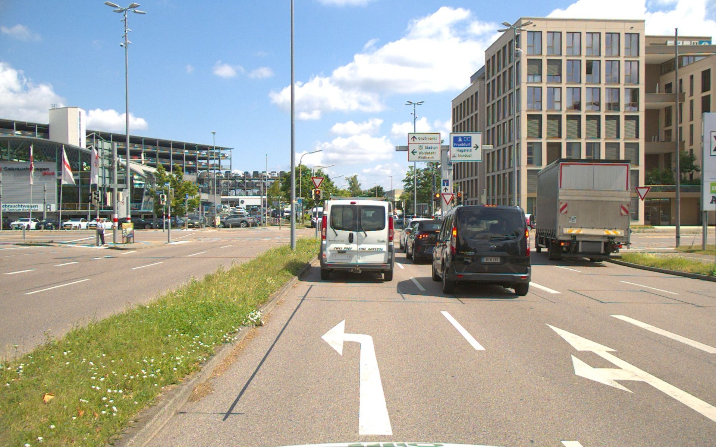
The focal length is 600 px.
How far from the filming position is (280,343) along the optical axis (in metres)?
7.47

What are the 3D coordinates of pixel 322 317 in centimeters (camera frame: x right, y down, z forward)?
(-65, 146, 937)

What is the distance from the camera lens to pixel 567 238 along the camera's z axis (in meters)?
22.2

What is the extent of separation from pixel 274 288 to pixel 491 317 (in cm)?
407

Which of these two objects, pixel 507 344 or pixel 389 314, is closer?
pixel 507 344

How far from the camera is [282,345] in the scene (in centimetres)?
727

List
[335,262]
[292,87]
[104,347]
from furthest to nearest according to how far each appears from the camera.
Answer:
[292,87], [335,262], [104,347]

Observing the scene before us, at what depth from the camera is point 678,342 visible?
7.93m

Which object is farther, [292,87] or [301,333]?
[292,87]

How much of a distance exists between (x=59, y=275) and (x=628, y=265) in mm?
19151

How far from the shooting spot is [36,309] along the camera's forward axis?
10614 millimetres

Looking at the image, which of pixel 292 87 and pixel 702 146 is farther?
pixel 702 146

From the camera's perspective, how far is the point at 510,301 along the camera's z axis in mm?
11602

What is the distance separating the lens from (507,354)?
6956 mm

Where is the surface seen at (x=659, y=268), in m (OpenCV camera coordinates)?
(9.87, 1.54, 20.08)

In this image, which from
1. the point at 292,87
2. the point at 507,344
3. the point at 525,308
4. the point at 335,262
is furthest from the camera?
the point at 292,87

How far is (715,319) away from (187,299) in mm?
8561

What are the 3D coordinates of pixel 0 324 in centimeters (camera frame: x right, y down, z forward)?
(-537, 148, 891)

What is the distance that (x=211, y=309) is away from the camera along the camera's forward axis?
25.5 ft

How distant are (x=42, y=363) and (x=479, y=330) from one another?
17.8 feet

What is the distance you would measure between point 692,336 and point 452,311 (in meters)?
3.62

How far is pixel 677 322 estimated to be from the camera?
963 centimetres

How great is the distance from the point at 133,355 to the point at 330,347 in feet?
7.62
